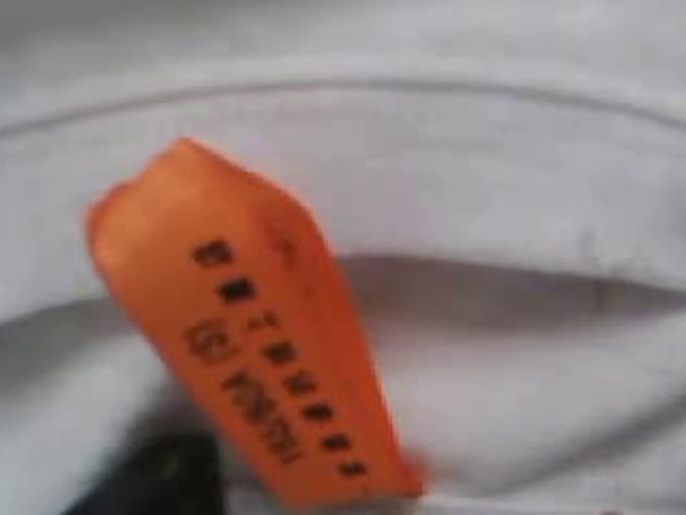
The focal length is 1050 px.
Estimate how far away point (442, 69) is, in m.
0.095
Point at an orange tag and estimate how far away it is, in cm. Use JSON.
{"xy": [254, 331], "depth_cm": 9.6}
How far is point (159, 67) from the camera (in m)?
0.094
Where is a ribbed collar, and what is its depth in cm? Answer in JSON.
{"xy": [659, 189], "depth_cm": 10.1}
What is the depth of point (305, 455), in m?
0.105
